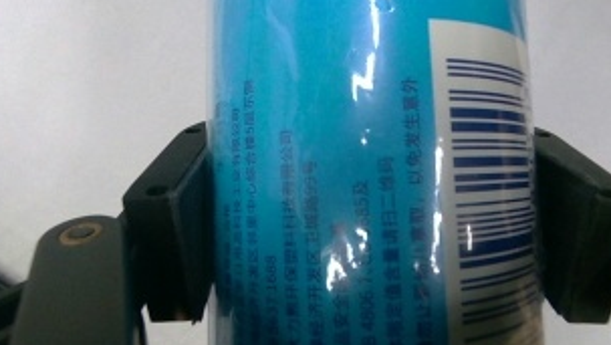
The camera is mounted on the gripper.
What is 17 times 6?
17 times 6 is 102.
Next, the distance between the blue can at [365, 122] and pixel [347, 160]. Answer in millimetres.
7
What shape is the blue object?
Roughly cylindrical
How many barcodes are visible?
There is one barcode.
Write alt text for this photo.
A shiny blue package with a barcode and Chinese text sits between two dark gripper fingers.
